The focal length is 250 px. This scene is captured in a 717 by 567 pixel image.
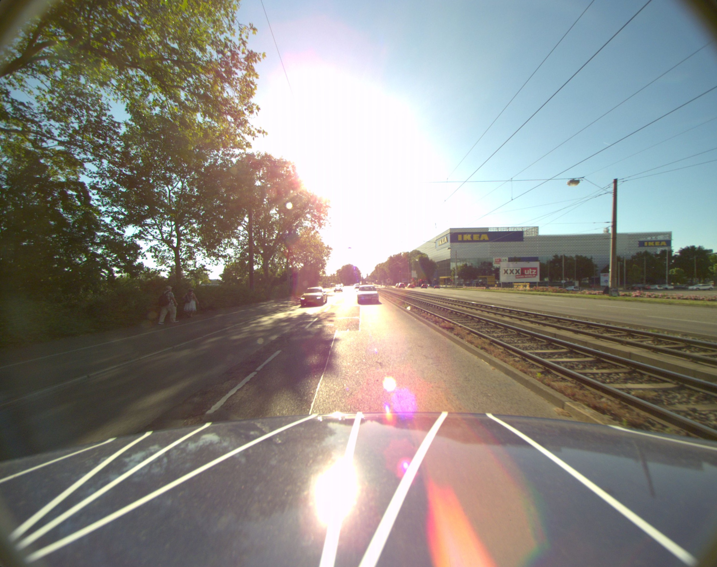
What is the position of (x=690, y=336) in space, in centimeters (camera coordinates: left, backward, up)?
(-935, -712, -142)

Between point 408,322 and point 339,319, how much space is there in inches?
130

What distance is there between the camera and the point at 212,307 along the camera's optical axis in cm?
1590

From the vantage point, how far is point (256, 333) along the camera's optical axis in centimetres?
927

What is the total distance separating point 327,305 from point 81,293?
13.3 metres

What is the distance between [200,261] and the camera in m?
16.4

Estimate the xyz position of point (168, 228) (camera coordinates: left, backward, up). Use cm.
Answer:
(1288, -1694, 387)

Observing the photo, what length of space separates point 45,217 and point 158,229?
8.47 metres

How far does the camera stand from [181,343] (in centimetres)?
784

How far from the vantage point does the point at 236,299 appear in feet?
63.5

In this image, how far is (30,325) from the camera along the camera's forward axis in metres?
7.18

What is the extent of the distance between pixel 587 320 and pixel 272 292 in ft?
84.6

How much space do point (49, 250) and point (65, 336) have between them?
2757 mm

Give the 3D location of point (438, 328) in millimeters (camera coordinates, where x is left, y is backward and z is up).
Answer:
(-2855, -9181, -1524)

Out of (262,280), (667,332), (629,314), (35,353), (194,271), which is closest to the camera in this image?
(35,353)

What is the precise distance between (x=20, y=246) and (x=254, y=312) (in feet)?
31.2

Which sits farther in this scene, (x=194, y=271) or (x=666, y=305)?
(x=666, y=305)

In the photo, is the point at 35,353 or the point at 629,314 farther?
the point at 629,314

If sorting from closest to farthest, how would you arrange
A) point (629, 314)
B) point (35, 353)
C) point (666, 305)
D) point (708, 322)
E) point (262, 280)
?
point (35, 353)
point (708, 322)
point (629, 314)
point (666, 305)
point (262, 280)

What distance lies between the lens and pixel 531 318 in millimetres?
11455

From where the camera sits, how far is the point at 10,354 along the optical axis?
6.50 m

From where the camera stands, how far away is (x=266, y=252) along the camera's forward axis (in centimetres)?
3064

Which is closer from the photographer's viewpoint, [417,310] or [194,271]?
[417,310]
